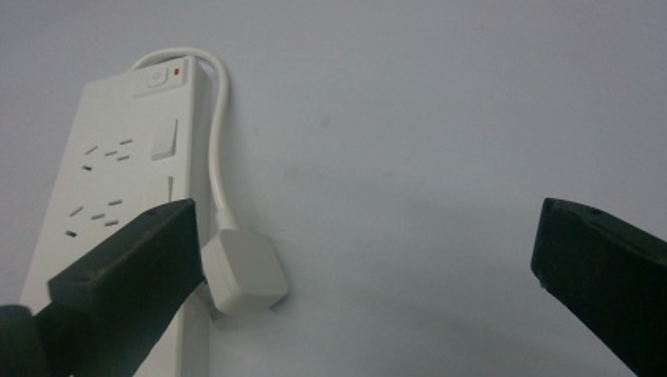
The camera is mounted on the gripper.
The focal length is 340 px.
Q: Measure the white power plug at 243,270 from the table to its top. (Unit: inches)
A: about 1.4 in
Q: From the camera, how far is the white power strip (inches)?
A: about 8.3 in
